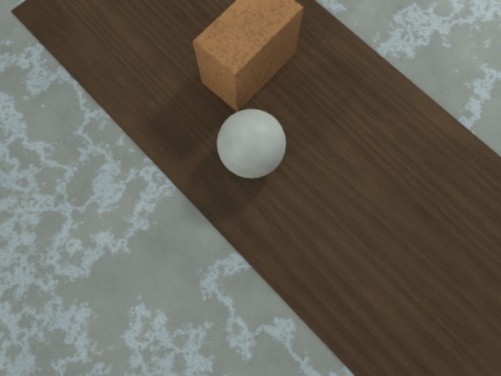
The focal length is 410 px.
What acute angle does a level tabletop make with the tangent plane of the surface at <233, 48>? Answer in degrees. 0
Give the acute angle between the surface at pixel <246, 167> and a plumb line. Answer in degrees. 27
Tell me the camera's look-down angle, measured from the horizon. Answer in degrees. 75
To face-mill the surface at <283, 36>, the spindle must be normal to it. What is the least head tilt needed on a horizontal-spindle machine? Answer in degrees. 0
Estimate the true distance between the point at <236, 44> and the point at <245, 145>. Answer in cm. 8.1
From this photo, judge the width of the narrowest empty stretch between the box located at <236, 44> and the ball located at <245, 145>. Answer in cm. 1.6
